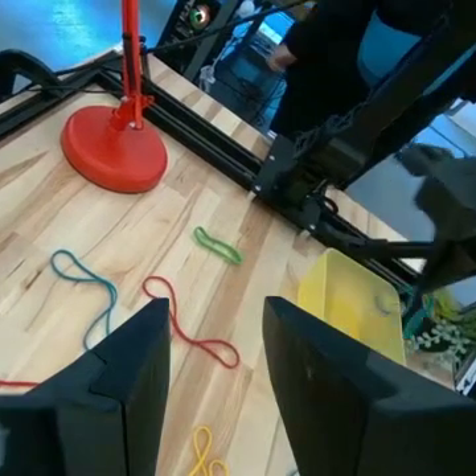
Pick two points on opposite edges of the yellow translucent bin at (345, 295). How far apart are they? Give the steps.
Physical size ~ 14.3 cm
Edges: (309, 273), (401, 327)
Size in pixels = sqrt((401 - 309)**2 + (327 - 273)**2) = 107 px
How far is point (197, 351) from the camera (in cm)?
47.5
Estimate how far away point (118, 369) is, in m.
0.07
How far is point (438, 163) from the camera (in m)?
0.32
